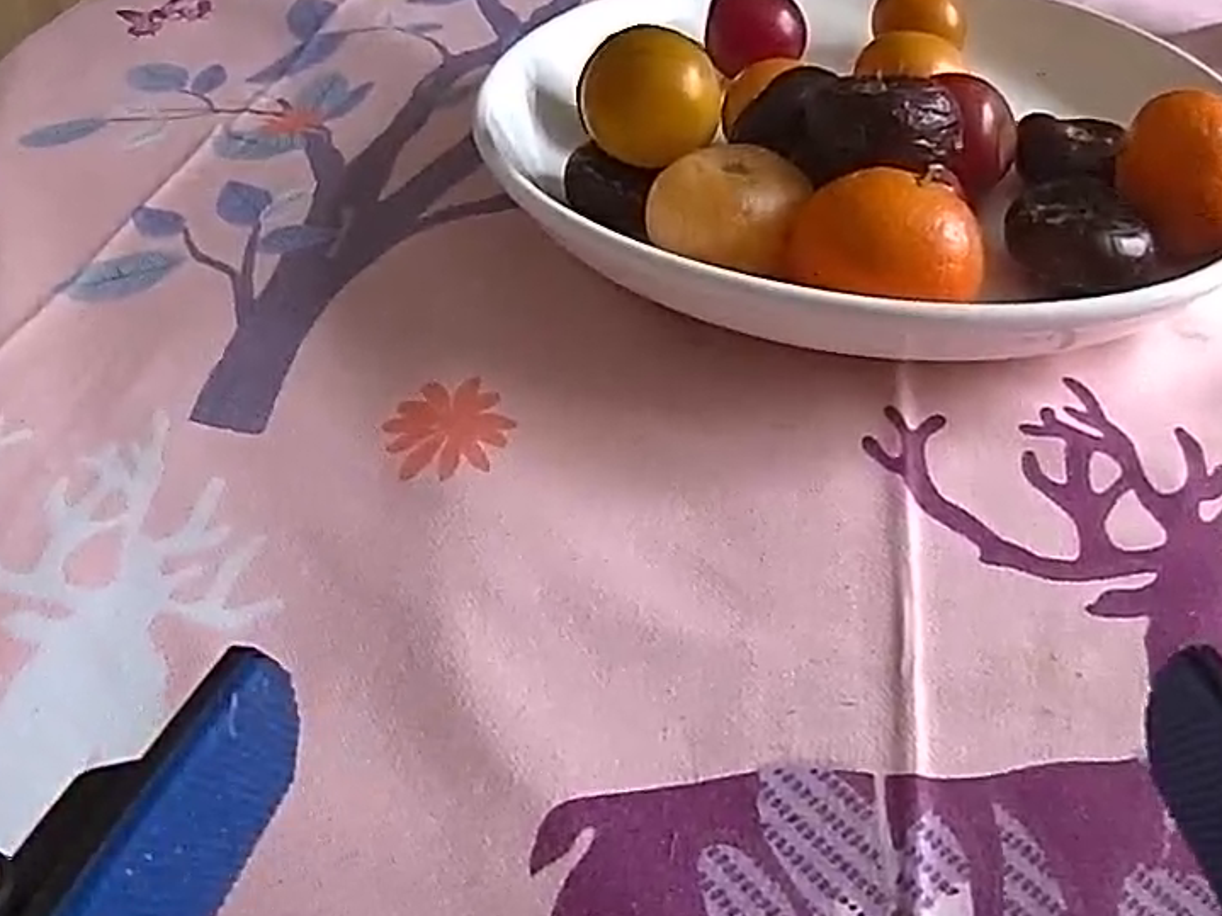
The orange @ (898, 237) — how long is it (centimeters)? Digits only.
4.5
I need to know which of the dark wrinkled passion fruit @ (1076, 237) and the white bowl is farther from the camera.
white bowl
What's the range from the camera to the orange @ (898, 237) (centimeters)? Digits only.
23.0
